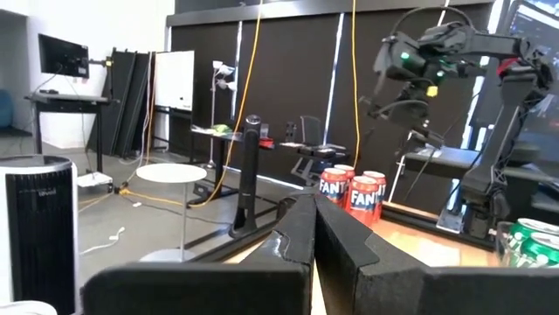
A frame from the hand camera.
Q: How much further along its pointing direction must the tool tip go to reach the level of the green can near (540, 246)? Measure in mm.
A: Roughly 224 mm.
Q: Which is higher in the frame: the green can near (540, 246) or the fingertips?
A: The fingertips.
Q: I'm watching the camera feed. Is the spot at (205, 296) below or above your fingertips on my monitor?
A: Below.
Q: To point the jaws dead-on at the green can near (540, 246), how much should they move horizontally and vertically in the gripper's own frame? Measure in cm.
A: 34.2 cm to the right, 18.5 cm down.
